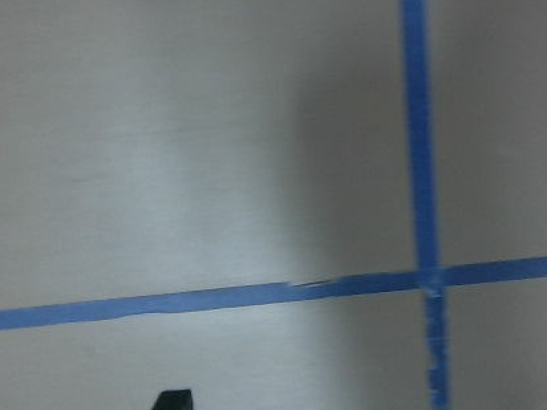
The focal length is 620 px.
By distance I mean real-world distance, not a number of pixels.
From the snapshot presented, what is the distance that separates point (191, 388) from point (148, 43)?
6.41 inches

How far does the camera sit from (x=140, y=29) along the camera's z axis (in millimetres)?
251

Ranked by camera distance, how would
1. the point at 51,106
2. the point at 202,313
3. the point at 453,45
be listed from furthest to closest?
1. the point at 202,313
2. the point at 51,106
3. the point at 453,45

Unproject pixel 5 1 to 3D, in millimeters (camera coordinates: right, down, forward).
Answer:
(-107, -82, 254)

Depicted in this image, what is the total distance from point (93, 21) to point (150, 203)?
7.9 cm

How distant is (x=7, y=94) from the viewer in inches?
10.50

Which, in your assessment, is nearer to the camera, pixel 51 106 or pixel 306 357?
pixel 51 106

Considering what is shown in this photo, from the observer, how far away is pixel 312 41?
24.5cm

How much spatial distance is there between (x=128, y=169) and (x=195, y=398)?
118 millimetres

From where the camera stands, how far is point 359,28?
0.791 ft

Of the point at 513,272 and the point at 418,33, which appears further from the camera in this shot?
the point at 513,272

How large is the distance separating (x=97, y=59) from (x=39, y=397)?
16.9 centimetres

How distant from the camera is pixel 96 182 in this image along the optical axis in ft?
0.904

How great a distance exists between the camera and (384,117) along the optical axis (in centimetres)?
25.2

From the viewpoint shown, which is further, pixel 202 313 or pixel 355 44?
pixel 202 313

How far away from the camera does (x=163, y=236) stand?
280 millimetres

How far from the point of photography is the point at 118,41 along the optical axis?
0.254 metres

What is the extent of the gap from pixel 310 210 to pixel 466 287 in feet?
0.260

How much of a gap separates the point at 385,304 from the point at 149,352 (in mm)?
114

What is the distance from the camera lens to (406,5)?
23.6 centimetres

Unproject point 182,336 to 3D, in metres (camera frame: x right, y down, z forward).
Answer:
(-0.042, 0.061, 0.296)

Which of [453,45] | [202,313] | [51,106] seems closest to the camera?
[453,45]

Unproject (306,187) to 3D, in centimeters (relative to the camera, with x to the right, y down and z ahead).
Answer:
(1.4, -0.7, 26.6)
